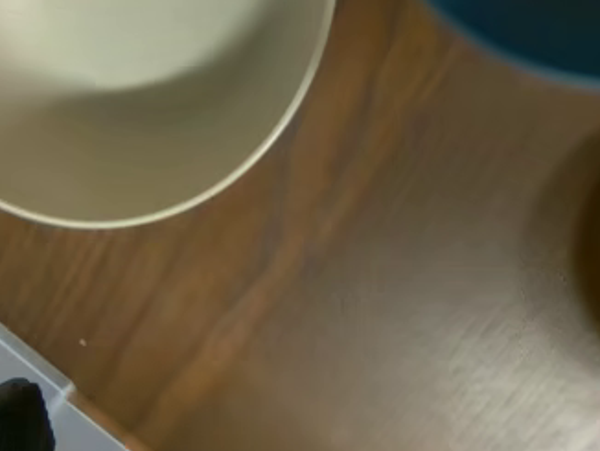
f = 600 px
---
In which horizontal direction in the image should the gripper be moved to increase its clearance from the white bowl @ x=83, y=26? right
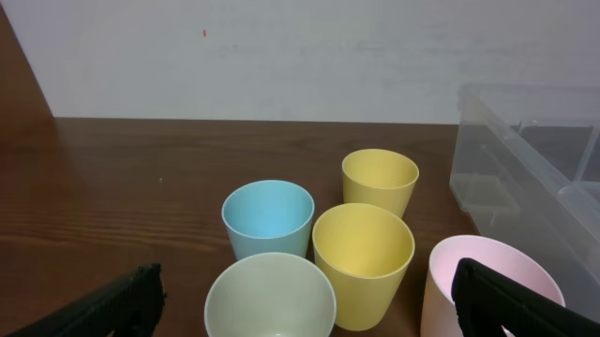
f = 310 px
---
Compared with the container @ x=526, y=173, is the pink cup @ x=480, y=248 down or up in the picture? down
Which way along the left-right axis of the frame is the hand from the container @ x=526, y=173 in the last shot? left
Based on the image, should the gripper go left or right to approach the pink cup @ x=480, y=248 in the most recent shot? right
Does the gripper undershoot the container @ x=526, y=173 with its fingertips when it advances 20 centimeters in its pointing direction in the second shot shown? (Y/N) N
